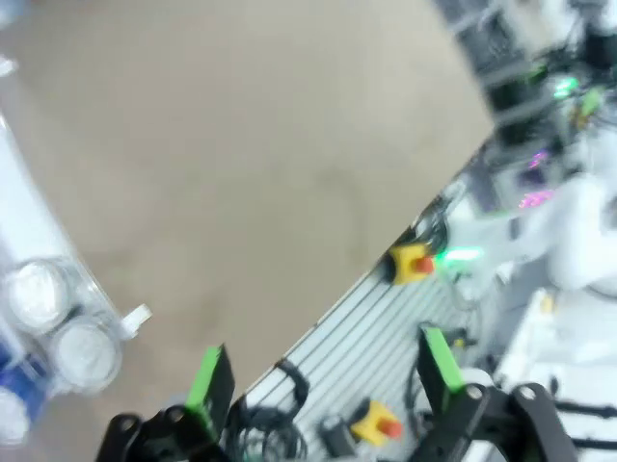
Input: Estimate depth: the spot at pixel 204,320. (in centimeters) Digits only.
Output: 40.3
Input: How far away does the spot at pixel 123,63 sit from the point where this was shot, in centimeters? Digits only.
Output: 35.2
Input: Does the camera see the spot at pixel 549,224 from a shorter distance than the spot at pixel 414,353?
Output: yes
